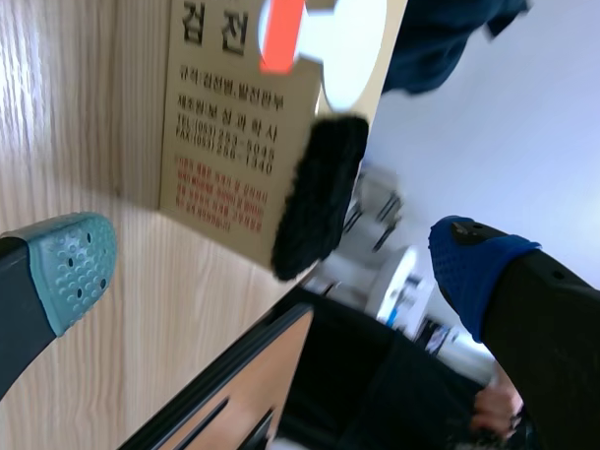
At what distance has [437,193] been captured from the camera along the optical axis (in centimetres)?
204.6

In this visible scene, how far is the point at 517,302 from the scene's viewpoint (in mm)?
79

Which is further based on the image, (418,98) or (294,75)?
(418,98)

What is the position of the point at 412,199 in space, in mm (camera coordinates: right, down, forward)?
(661, -151, 2244)

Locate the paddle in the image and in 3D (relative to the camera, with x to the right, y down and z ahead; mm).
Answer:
[346,44], at (23, -89, 187)

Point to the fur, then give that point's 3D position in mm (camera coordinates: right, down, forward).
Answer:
(317, 196), at (9, -16, 210)

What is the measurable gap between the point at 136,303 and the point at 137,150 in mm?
122

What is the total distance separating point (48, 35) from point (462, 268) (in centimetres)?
19.5

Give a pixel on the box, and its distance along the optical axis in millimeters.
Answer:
(218, 114), 215 millimeters

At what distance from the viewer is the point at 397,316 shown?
2.400 meters

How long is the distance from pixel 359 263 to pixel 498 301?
2.518 meters

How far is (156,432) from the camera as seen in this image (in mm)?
394

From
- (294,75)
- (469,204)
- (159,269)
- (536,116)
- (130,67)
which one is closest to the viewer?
(294,75)

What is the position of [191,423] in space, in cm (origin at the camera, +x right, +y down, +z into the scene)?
(-12.5, 22.9, 44.5)

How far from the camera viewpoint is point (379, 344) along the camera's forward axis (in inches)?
32.66

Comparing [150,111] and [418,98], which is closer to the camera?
[150,111]

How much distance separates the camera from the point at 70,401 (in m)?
0.274

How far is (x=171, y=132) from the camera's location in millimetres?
240

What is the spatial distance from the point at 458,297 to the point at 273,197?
131mm

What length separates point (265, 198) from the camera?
215 mm
